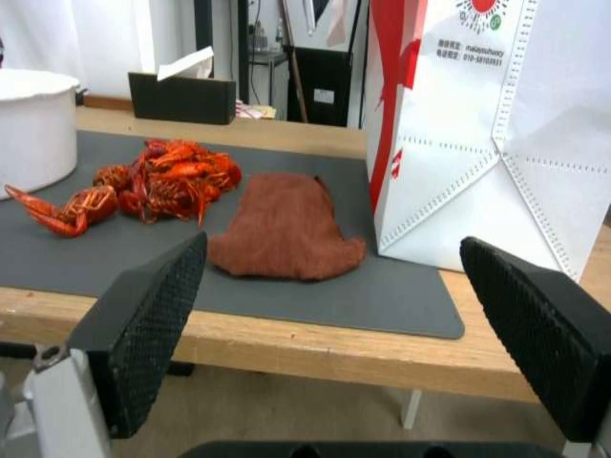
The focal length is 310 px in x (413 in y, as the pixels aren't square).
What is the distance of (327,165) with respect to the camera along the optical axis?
1.970 feet

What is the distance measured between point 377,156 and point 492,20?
0.153 metres

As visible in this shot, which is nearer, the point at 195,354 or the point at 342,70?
the point at 195,354

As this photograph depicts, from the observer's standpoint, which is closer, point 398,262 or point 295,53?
point 398,262

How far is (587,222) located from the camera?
30.4cm

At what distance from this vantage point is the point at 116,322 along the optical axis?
2.73 inches

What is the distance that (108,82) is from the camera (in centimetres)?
85.6

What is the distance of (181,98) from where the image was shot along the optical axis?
76.3 centimetres

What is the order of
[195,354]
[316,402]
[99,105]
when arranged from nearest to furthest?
[195,354] → [99,105] → [316,402]

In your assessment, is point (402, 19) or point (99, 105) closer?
point (402, 19)

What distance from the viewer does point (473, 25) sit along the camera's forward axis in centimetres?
26.6

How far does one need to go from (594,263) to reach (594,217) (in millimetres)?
126

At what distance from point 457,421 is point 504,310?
129.9cm

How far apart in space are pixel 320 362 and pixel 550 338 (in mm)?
183

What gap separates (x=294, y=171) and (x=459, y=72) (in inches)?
12.59

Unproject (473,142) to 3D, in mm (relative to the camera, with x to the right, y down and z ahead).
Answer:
(159, -65, 297)

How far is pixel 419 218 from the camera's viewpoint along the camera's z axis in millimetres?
329

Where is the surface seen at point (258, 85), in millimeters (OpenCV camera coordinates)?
(-291, -678, 1913)

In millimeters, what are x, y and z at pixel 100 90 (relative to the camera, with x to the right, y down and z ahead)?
(-571, -298, 864)

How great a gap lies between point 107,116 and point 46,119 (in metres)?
0.418

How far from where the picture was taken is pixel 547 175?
297 mm

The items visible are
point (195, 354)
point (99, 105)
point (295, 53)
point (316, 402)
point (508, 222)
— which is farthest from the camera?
point (295, 53)

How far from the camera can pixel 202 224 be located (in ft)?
1.207
